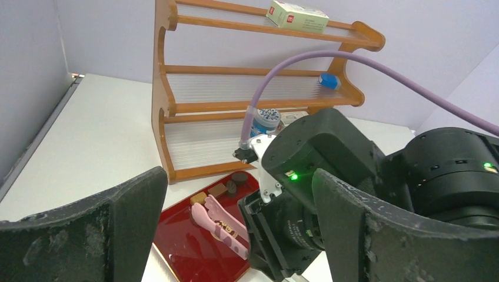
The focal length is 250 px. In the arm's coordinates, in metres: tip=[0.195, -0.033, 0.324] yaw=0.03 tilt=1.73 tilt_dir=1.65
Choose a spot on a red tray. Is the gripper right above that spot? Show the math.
Red tray: at (202, 261)
Going straight down, the gripper lands: below the picture
Gap right in the picture: about 0.020 m
Gap up in the picture: about 0.081 m
Picture right, in the arm's axes = (cos(yaw), sin(yaw)) = (cos(0.03), sin(0.03)) = (1.000, 0.030)
Picture up, in the arm's axes = (-sin(yaw), cos(yaw)) = (-0.030, 1.000)
Move = gap right * picture right + gap up * picture up = 0.020 * (1.000, 0.030) + 0.081 * (-0.030, 1.000) = (0.018, 0.082) m
Goal = tip + move = (0.195, -0.033) + (0.018, 0.082) = (0.213, 0.049) m
Distance to move = sqrt(0.018^2 + 0.082^2) = 0.084 m
Lined up (within 0.02 m)? 0.084 >= 0.02, so no
